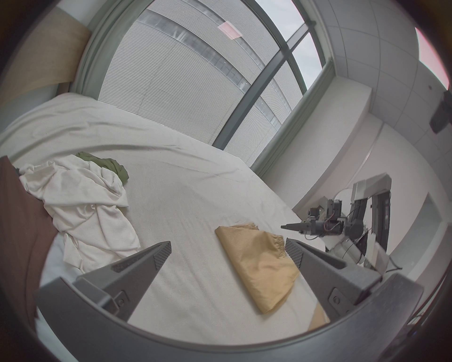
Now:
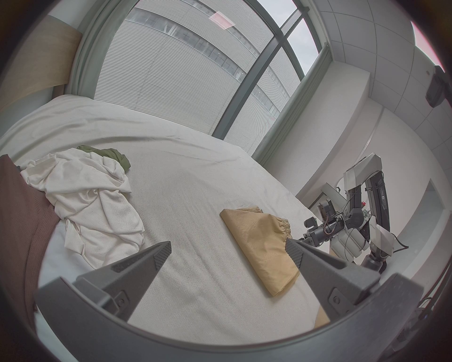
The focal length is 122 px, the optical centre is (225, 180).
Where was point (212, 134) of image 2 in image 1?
[213, 144]
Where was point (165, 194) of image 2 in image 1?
[162, 209]
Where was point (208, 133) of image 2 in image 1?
[208, 142]
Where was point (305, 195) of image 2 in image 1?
[302, 208]
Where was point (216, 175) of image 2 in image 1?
[214, 189]
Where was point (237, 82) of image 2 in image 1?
[240, 93]
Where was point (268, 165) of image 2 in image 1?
[267, 177]
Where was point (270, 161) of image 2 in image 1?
[269, 172]
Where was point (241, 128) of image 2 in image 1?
[242, 138]
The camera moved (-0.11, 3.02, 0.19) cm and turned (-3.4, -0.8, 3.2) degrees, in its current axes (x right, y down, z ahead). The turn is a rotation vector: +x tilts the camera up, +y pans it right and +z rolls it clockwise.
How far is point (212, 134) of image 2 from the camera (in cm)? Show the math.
In image 1: (213, 144)
Lens distortion: small
Without the rotation = (213, 144) rotated by (3.4, 0.8, -3.2) degrees = (212, 137)
Disparity in y = 137 - 134 = 3 px, too small to triangulate
Estimated depth ≈ 148.7 cm
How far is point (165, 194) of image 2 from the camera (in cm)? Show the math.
In image 1: (162, 209)
Lens distortion: too large to triangulate
Estimated depth ≈ 30.2 cm
